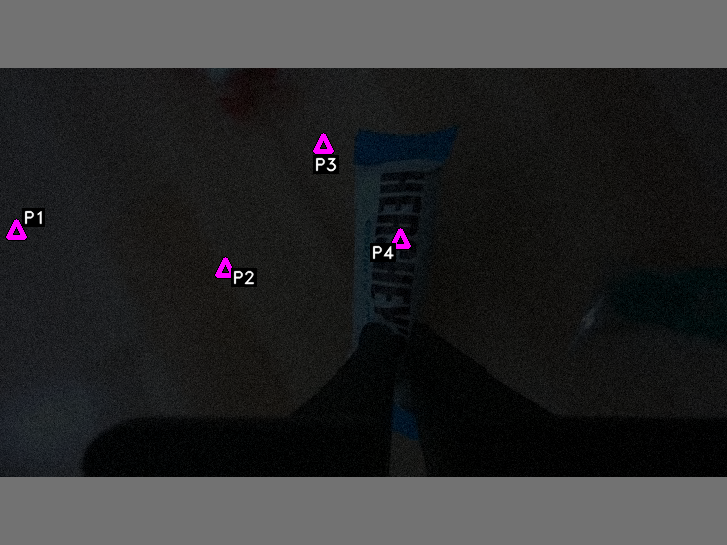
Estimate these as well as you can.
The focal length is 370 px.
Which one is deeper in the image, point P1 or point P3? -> Point P1, it's more distant.
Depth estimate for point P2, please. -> 14.9 cm from the camera.
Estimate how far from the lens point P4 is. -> I'd say 9.9 cm.
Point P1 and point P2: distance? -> Estimated: 10.1 cm.
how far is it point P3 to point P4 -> Approximately 6.4 cm.
